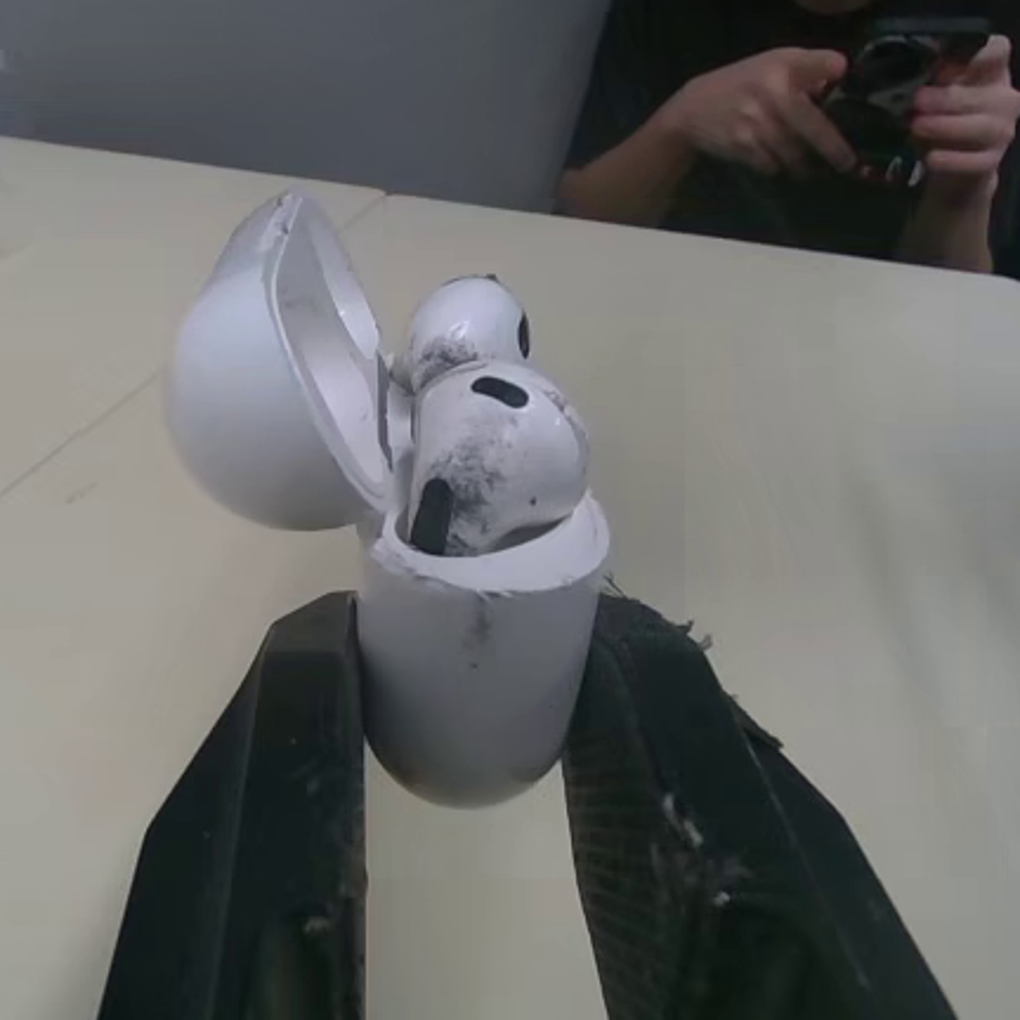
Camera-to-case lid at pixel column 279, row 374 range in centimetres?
About 6.8 centimetres.
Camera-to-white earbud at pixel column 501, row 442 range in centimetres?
About 6.8 centimetres.
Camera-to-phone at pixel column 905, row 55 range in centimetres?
About 51.6 centimetres.
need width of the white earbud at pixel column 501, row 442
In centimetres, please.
Around 1.3 centimetres across.
